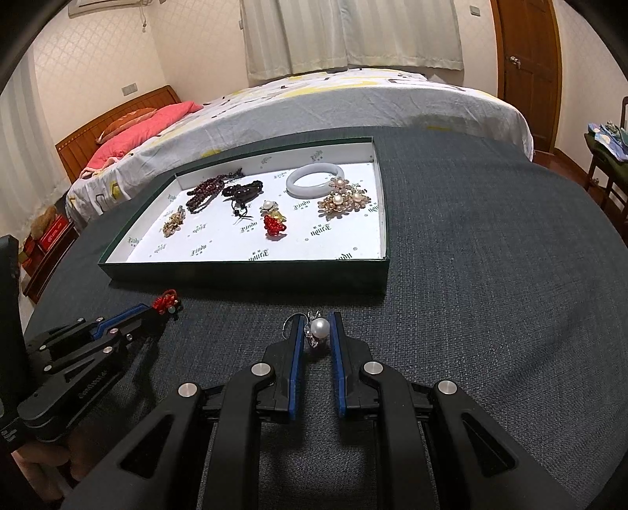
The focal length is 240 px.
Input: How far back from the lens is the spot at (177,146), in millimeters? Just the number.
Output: 570
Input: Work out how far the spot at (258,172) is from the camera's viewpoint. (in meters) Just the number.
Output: 0.322
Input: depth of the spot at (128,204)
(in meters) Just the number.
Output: 0.410
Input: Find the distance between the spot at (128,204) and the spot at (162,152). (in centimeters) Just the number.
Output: 28.6
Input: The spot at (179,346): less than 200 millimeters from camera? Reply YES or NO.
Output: YES
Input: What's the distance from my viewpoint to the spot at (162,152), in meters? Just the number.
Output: 0.587
